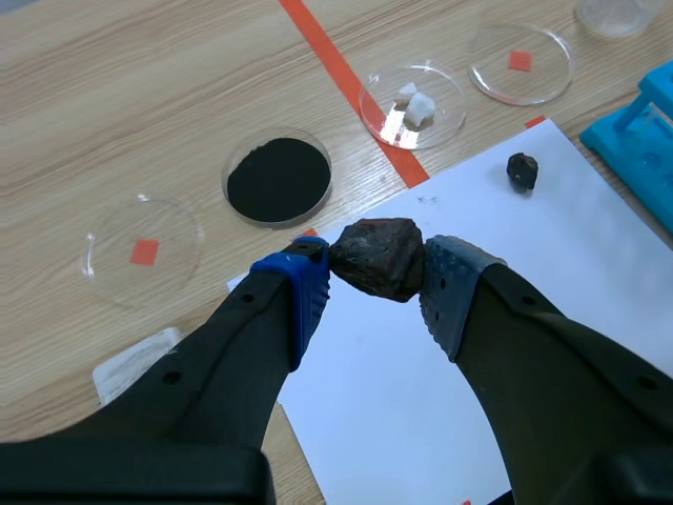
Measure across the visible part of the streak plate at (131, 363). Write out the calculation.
Real size ≈ 6.3 cm
Opposite edges: (96, 389), (175, 328)
Size in the image = sqrt((175 - 96)^2 + (389 - 328)^2) = 100 px
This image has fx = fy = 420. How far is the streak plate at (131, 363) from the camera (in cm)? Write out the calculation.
Distance = focal length * real size / size in the image = 420 * 6.3 / 100 = 26.5 cm
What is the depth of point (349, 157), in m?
0.341
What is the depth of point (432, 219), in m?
0.317
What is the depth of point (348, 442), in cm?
26.3
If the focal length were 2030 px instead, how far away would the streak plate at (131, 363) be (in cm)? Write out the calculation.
Distance = focal length * real size / size in the image = 2030 * 6.3 / 100 = 127.9 cm
